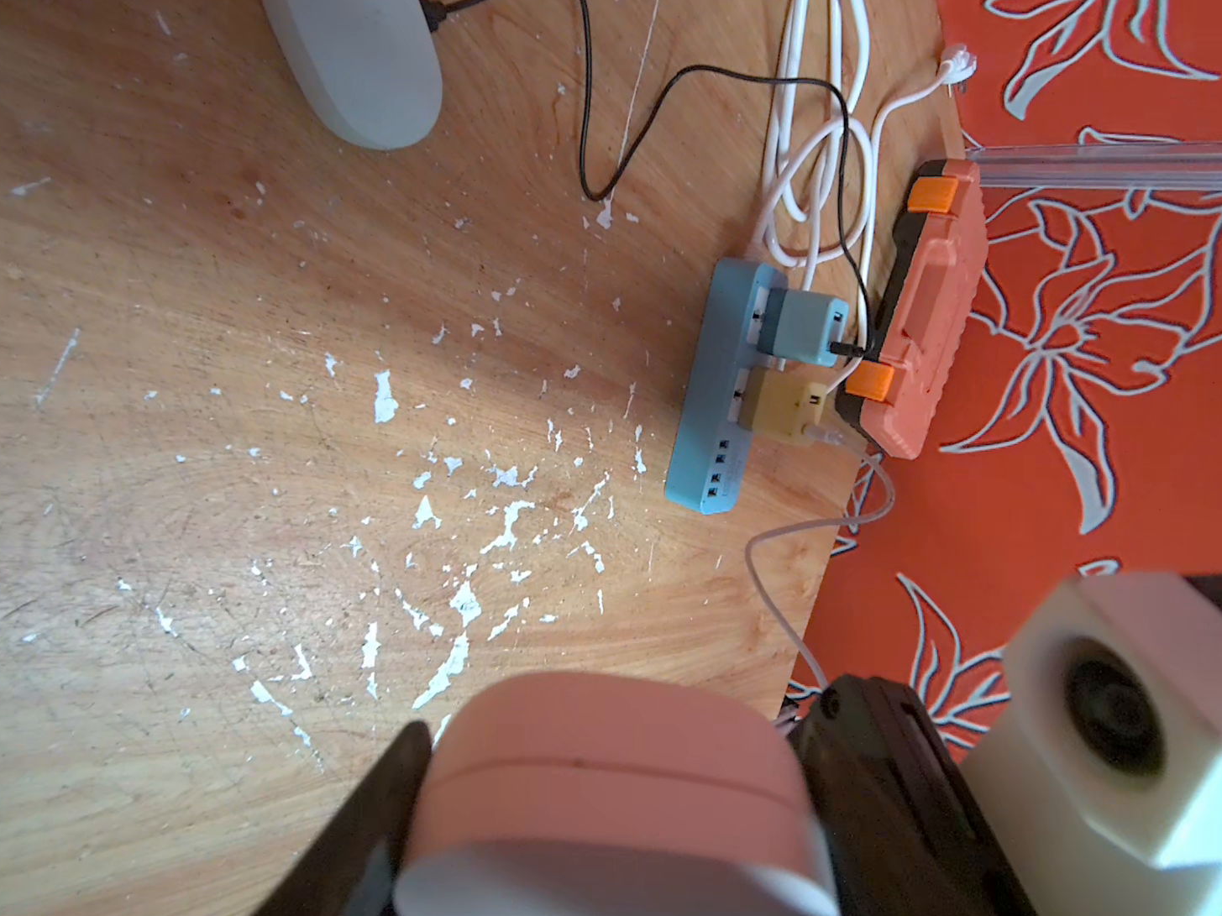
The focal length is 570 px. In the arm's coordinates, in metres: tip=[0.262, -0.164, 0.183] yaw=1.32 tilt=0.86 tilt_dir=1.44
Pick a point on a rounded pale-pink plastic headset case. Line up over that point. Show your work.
Rounded pale-pink plastic headset case: at (610, 807)
Going straight down, the gripper lands at: (256, 463)
Gap right in the picture ≈ -0.019 m (measured in the arm's xy plane; from this camera angle, the point appears right of the landing spot)
Gap up in the picture ≈ 0.021 m (measured in the arm's xy plane; from this camera angle, the point appears below the landing spot)
Picture right, in the arm's axes = (cos(yaw), sin(yaw)) = (cos(1.32), sin(1.32)) = (0.248, 0.969)
Picture up, in the arm's axes = (-sin(yaw), cos(yaw)) = (-0.969, 0.248)
Move = gap right · picture right + gap up · picture up = -0.019 · (0.248, 0.969) + 0.021 · (-0.969, 0.248) = (-0.025, -0.013) m
New position = tip + move = (0.262, -0.164) + (-0.025, -0.013) = (0.237, -0.177) m
Distance to move = √((-0.025)² + (-0.013)²) = 0.028 m
Lined up to begin with (within 0.02 m)? 0.028 ≥ 0.02, so no
